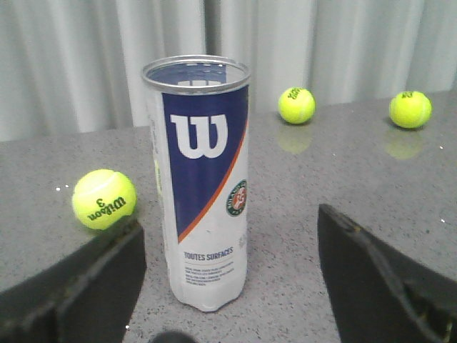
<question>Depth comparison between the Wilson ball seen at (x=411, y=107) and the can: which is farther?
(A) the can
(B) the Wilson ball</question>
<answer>(B) the Wilson ball</answer>
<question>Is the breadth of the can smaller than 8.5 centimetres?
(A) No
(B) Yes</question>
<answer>(B) Yes</answer>
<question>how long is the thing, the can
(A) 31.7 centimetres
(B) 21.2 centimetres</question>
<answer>(B) 21.2 centimetres</answer>
